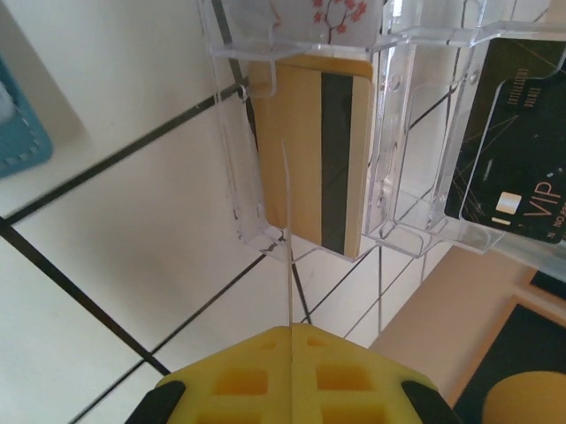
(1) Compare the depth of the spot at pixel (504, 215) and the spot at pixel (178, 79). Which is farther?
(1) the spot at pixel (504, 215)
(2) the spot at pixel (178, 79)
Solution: (1)
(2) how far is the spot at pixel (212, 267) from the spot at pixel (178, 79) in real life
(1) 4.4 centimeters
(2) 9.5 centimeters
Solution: (2)
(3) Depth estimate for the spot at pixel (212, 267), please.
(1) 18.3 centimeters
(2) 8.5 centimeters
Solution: (1)
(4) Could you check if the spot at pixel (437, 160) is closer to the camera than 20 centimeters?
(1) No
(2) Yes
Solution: (1)
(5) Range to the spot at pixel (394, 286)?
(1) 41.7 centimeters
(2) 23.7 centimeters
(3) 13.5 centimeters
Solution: (1)
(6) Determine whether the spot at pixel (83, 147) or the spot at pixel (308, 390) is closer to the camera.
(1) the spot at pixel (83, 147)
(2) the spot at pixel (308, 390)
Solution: (2)
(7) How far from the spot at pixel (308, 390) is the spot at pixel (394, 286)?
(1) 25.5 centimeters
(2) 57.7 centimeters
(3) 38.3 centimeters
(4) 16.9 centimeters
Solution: (3)
